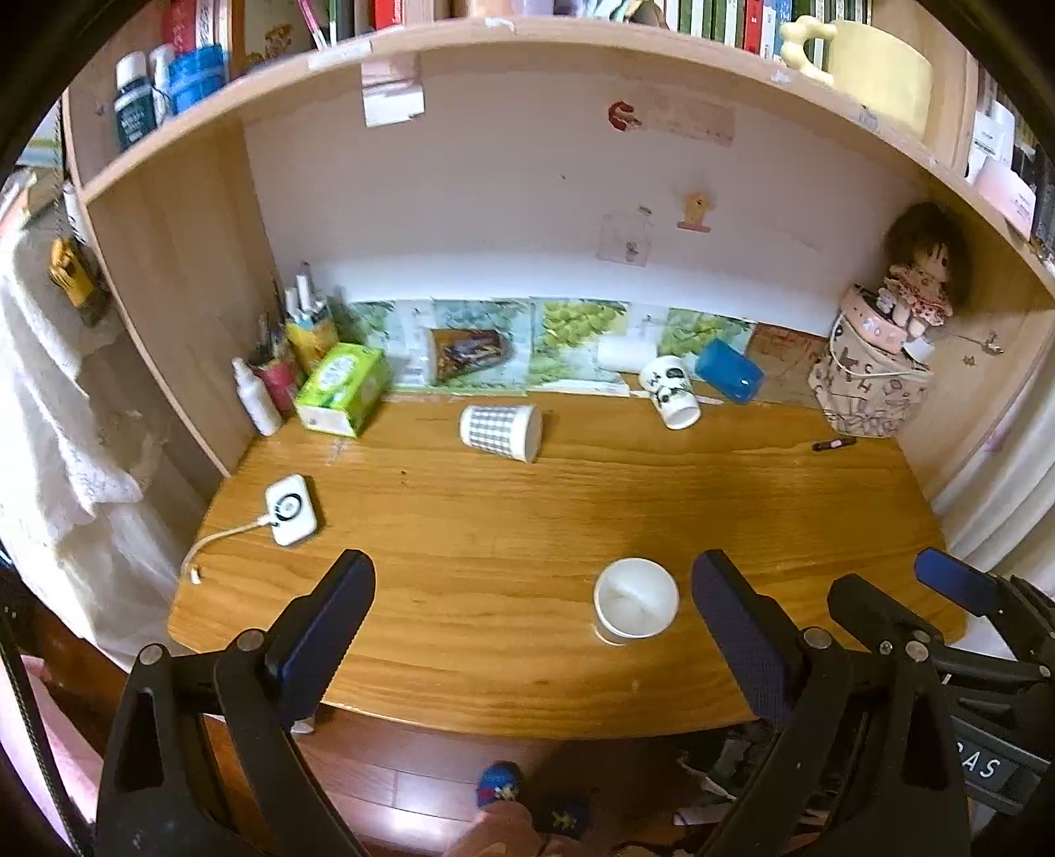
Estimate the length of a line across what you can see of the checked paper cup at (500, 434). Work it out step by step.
Actual span: about 6.2 cm
Edges: (500, 404), (500, 456)
Apparent span = 456 - 404 = 52 px
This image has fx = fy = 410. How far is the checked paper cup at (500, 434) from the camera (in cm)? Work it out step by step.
Distance from the camera = focal length * actual span / apparent span = 410 * 6.2 / 52 = 48.9 cm
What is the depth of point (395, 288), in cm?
57.4
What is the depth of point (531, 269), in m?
0.55
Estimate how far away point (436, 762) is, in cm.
78.4
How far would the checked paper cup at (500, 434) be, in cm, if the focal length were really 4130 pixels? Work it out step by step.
Distance from the camera = focal length * actual span / apparent span = 4130 * 6.2 / 52 = 492.4 cm
